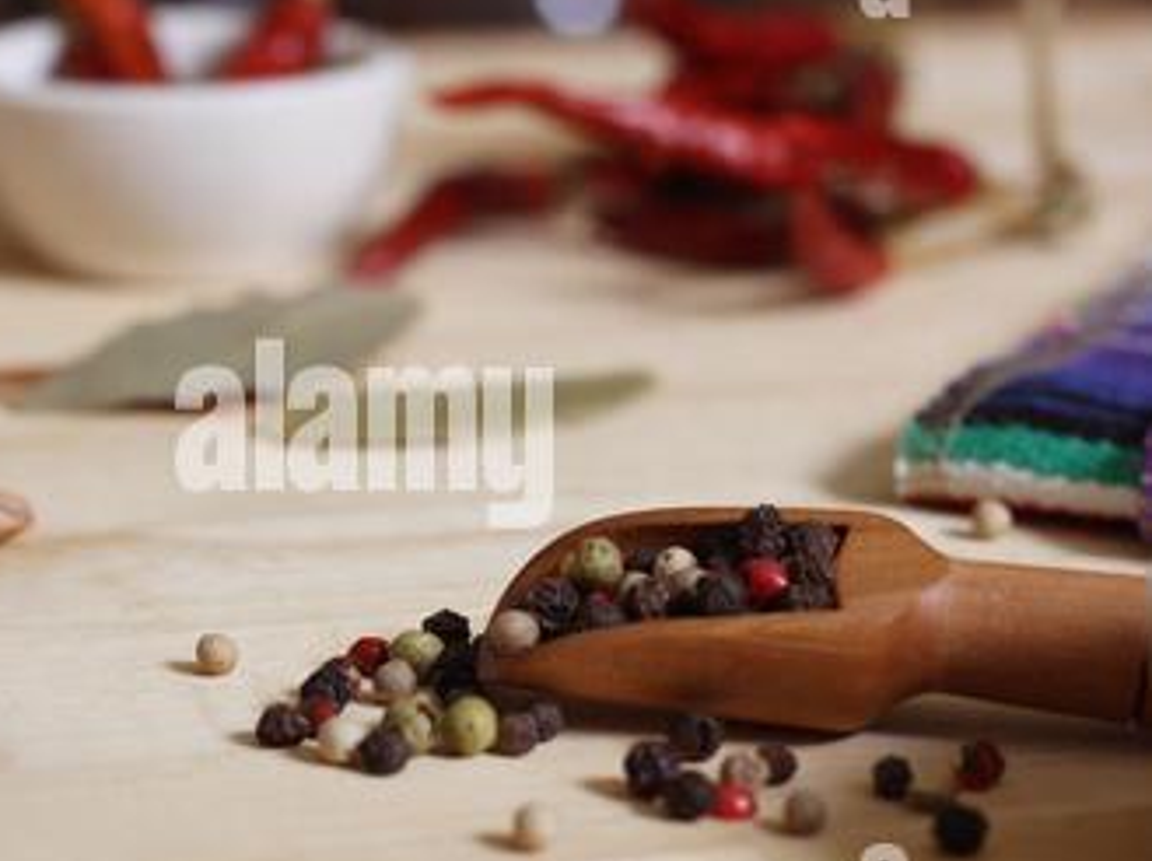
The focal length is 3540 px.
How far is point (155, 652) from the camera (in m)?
0.384
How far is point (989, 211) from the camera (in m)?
0.529
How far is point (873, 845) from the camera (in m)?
0.346
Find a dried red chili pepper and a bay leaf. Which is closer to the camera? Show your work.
Dried red chili pepper: at (747, 145), depth ≈ 51.0 cm
Bay leaf: at (225, 344), depth ≈ 46.0 cm
Compare the depths: 46.0 < 51.0
Closer: bay leaf
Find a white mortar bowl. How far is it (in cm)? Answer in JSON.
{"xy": [180, 148], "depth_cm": 49.1}
